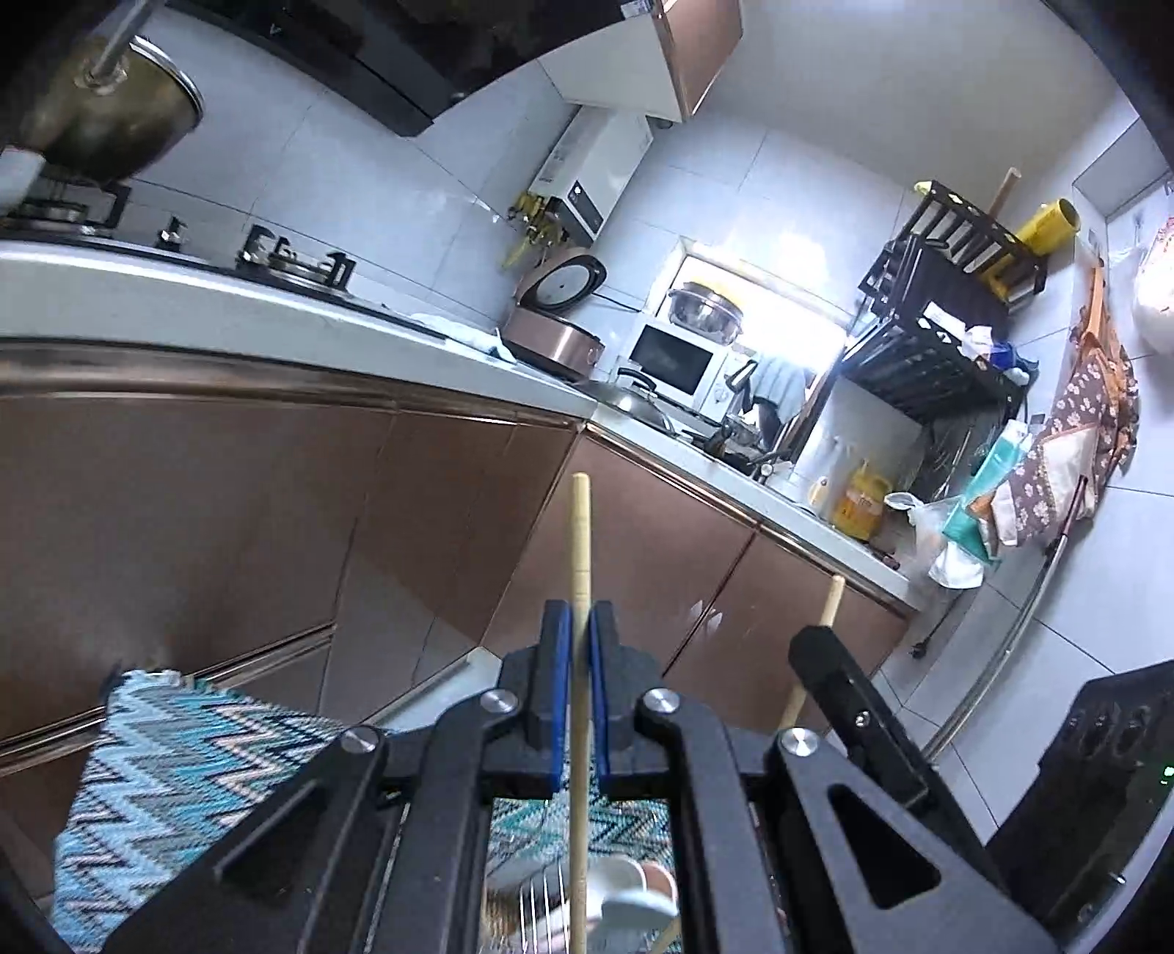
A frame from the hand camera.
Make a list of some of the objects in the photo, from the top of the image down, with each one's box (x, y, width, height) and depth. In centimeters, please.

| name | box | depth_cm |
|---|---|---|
| white water heater | [528, 106, 124, 141] | 113.3 |
| rice cooker | [500, 246, 107, 135] | 131.2 |
| white microwave oven | [624, 319, 123, 104] | 141.5 |
| yellow plastic bottle | [832, 460, 60, 81] | 122.0 |

